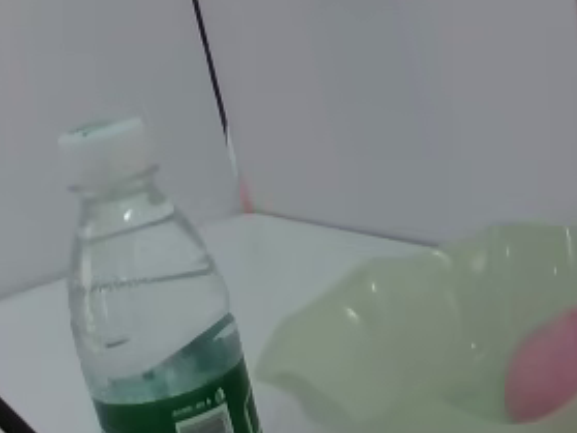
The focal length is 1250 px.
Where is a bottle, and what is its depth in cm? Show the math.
Position in the image: (147, 295)
Endpoints: (83, 373), (237, 332)
Apparent span = sqrt((237 - 83)^2 + (373 - 332)^2) = 159 px
True span ≈ 5.8 cm
Depth = focal length * true span / apparent span = 1250 * 5.8 / 159 = 45.6 cm
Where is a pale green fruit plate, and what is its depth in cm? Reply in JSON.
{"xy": [391, 361], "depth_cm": 59.0}
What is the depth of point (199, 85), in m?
0.976
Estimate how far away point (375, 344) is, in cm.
59.2
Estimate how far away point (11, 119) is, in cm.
90.2
